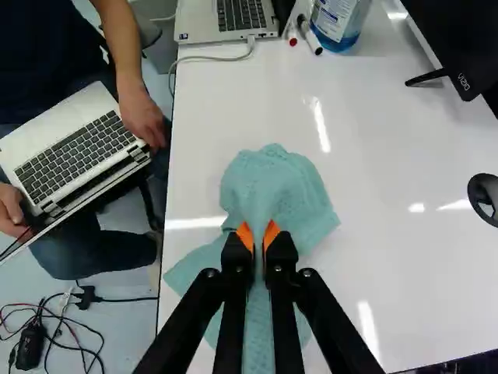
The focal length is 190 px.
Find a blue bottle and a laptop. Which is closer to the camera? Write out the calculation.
Blue bottle: at (338, 19), depth ~ 33.5 cm
Laptop: at (203, 21), depth ~ 40.4 cm
Compare the depths: 33.5 < 40.4
Closer: blue bottle
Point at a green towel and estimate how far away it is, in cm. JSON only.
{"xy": [268, 183], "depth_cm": 16.8}
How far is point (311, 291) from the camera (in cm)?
11.1
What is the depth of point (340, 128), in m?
0.320
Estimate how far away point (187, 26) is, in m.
0.398
